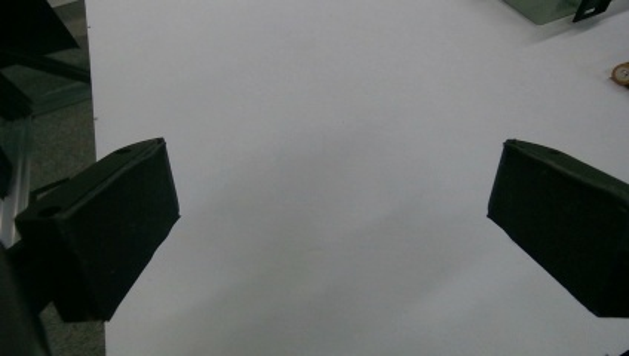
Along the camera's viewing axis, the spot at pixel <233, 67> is 24.3 cm out.
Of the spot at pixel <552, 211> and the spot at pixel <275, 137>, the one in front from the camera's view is the spot at pixel <552, 211>.
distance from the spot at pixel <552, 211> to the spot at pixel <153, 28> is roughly 31.2 cm
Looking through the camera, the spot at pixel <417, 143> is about 19.8 cm away.
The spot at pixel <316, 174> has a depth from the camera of 18.8 cm.
